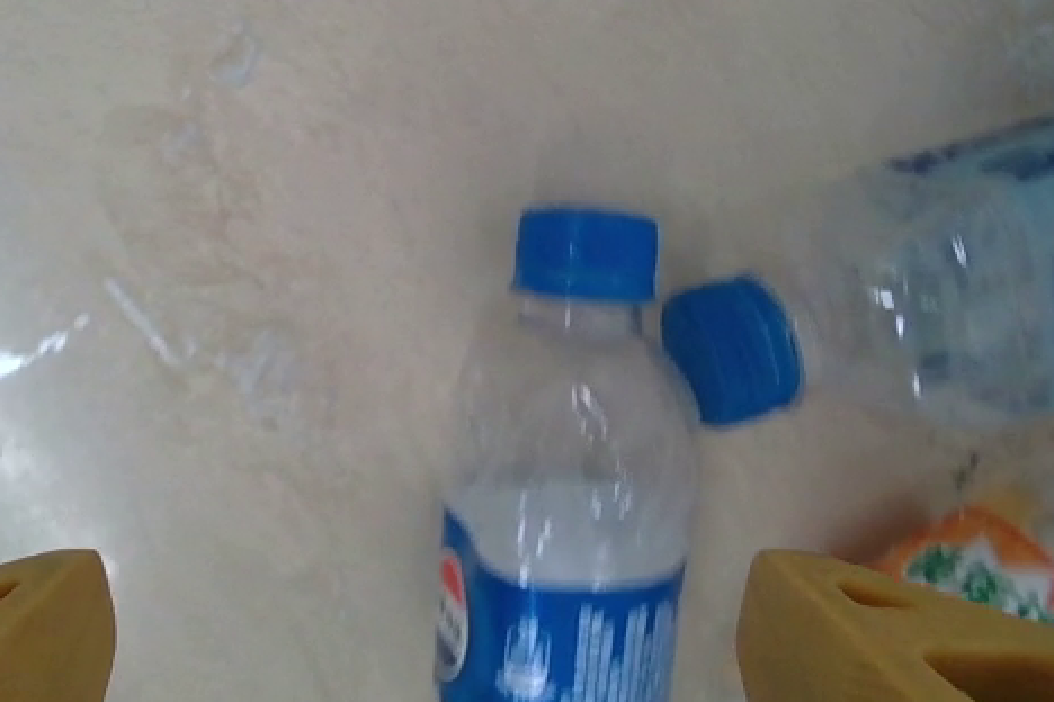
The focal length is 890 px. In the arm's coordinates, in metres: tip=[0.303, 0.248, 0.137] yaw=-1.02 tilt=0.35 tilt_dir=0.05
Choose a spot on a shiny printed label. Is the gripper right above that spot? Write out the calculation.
Shiny printed label: at (561, 646)
Where the gripper would land: (340, 330)
Error right in the image ≈ 0.039 m
Error up in the image ≈ -0.053 m
Image right, in the arm's axes = (cos(yaw), sin(yaw)) = (cos(-1.02), sin(-1.02)) = (0.523, -0.852)
Image up, in the arm's axes = (-sin(yaw), cos(yaw)) = (0.852, 0.523)
Move = error right · image right + error up · image up = 0.039 · (0.523, -0.852) + (-0.053) · (0.852, 0.523) = (-0.025, -0.061) m
New position = tip + move = (0.303, 0.248) + (-0.025, -0.061) = (0.278, 0.187) m
Length of the move = √((-0.025)² + (-0.061)²) = 0.066 m
Lined up (within 0.02 m)? 0.066 ≥ 0.02, so no
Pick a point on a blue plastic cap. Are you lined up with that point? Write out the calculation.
Blue plastic cap: at (584, 253)
Where the gripper would land: (340, 330)
Error right in the image ≈ 0.048 m
Error up in the image ≈ 0.022 m
Image right, in the arm's axes = (cos(yaw), sin(yaw)) = (cos(-1.02), sin(-1.02)) = (0.523, -0.852)
Image up, in the arm's axes = (-sin(yaw), cos(yaw)) = (0.852, 0.523)
Move = error right · image right + error up · image up = 0.048 · (0.523, -0.852) + 0.022 · (0.852, 0.523) = (0.044, -0.029) m
New position = tip + move = (0.303, 0.248) + (0.044, -0.029) = (0.347, 0.219) m
Length of the move = √(0.044² + (-0.029)²) = 0.053 m
Lined up (within 0.02 m)? 0.053 ≥ 0.02, so no
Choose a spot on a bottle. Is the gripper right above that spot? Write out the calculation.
Bottle: at (573, 502)
Where the gripper would land: (340, 330)
Error right in the image ≈ 0.042 m
Error up in the image ≈ -0.026 m
Image right, in the arm's axes = (cos(yaw), sin(yaw)) = (cos(-1.02), sin(-1.02)) = (0.523, -0.852)
Image up, in the arm's axes = (-sin(yaw), cos(yaw)) = (0.852, 0.523)
Move = error right · image right + error up · image up = 0.042 · (0.523, -0.852) + (-0.026) · (0.852, 0.523) = (0.000, -0.049) m
New position = tip + move = (0.303, 0.248) + (0.000, -0.049) = (0.303, 0.199) m
Length of the move = √(0.000² + (-0.049)²) = 0.049 m
Lined up (within 0.02 m)? 0.049 ≥ 0.02, so no
